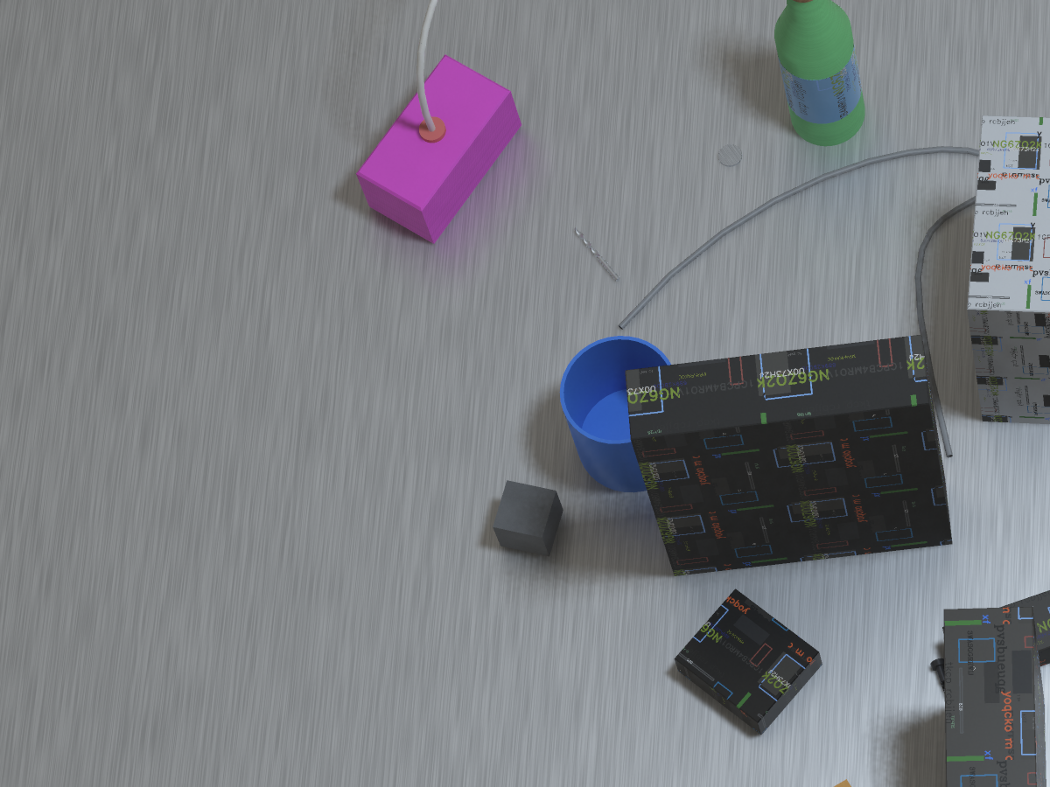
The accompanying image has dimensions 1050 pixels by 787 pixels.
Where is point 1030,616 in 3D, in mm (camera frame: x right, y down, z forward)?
(360, 159, 3238)

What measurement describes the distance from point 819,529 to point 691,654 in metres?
0.136

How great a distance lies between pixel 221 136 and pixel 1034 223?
730 millimetres

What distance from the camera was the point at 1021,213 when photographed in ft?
11.004

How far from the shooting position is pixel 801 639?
3441mm

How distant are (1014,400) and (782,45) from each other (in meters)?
0.327

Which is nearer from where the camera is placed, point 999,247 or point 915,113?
point 999,247

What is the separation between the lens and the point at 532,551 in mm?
3529

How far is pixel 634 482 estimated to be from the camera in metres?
3.522

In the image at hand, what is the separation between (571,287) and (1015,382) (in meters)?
0.385

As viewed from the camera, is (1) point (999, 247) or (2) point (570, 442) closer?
(1) point (999, 247)

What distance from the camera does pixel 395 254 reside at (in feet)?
11.987

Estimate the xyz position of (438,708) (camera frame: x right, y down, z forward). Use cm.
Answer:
(-6.6, 24.2, 349.2)

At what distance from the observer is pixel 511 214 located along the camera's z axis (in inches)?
143.80

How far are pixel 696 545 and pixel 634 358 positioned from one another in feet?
0.534

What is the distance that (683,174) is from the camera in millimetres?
3644

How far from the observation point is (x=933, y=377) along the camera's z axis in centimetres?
353.7

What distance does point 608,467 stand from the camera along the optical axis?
3500 mm

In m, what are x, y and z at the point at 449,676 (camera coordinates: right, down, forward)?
(-0.058, 0.218, 3.502)

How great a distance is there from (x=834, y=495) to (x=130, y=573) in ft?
1.896
